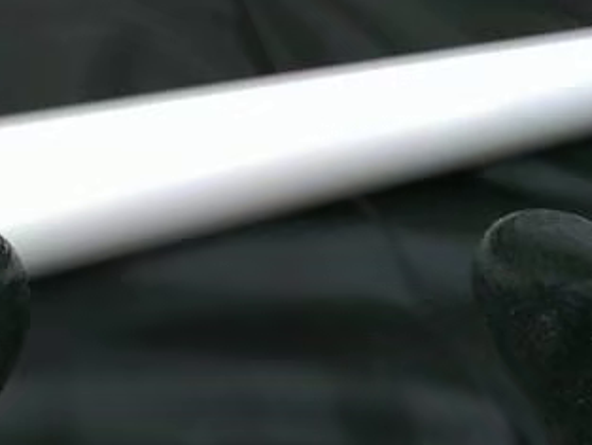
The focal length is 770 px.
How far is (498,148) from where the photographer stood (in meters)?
0.244

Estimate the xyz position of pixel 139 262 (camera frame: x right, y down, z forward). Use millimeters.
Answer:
(-41, 10, 199)

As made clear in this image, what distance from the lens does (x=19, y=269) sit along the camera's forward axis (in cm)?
9.4

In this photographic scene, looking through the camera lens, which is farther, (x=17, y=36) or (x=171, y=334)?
(x=17, y=36)

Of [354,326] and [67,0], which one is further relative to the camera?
[67,0]

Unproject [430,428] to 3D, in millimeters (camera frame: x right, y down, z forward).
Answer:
(30, 48, 186)

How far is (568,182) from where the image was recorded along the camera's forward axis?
0.809ft

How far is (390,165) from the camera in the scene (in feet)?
0.745

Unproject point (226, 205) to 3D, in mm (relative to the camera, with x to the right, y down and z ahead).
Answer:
(-19, -5, 208)

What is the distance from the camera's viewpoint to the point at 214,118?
0.206 m

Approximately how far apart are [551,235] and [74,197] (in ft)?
0.405

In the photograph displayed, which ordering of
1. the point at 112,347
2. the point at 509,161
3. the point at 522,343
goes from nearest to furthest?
1. the point at 522,343
2. the point at 112,347
3. the point at 509,161

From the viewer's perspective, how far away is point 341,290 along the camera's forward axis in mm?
205

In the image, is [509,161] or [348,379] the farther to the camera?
[509,161]

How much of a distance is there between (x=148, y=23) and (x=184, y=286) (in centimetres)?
12.6

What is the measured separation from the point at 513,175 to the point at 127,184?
0.121 meters

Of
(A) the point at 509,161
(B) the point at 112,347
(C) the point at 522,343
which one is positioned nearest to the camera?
(C) the point at 522,343

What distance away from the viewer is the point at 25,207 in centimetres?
17.9

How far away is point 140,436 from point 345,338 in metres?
0.056

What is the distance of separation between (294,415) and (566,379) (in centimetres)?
10.3

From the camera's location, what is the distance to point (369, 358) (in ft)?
0.635

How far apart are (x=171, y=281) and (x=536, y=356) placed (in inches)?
4.71

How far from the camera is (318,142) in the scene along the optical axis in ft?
0.697
